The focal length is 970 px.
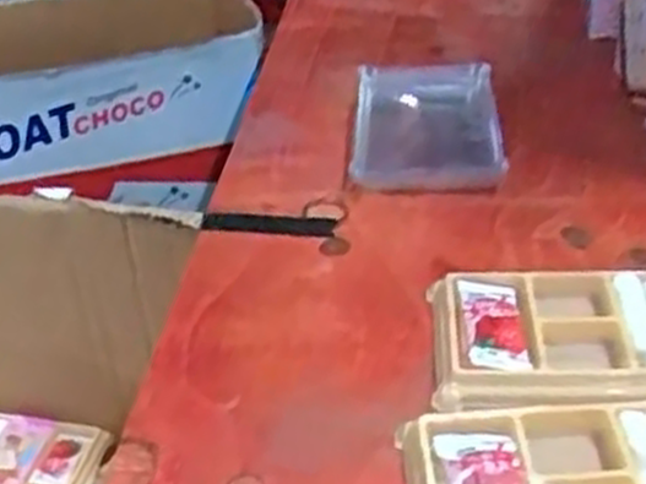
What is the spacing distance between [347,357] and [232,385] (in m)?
0.051

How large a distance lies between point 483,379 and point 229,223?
0.186 m

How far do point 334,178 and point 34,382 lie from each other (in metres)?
0.386

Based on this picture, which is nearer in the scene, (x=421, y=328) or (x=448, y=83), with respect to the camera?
(x=421, y=328)

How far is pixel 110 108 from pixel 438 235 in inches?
45.19

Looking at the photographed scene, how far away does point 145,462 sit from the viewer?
1.161ft

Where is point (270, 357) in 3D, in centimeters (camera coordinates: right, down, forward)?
(-2.2, 4.9, 41.4)

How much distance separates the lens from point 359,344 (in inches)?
16.53

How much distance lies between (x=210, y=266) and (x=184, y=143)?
43.28 inches

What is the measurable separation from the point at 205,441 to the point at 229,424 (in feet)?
0.045

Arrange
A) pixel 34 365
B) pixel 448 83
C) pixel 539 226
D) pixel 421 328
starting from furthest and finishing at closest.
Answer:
1. pixel 34 365
2. pixel 448 83
3. pixel 539 226
4. pixel 421 328

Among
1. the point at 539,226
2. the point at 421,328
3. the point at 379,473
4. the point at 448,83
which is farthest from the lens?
the point at 448,83

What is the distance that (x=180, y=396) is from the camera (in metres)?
0.391

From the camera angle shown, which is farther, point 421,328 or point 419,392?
point 421,328

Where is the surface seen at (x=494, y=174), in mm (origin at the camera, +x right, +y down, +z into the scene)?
(92, -36, 519)

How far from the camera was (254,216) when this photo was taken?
0.501 m

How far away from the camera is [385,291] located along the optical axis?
449mm

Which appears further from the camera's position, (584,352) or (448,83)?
(448,83)

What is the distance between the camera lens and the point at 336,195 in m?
0.512

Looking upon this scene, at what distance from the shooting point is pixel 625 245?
18.24 inches

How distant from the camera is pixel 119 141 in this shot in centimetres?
154.6

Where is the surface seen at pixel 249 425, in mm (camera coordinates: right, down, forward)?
(-28, 70, 374)

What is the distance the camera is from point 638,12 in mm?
577
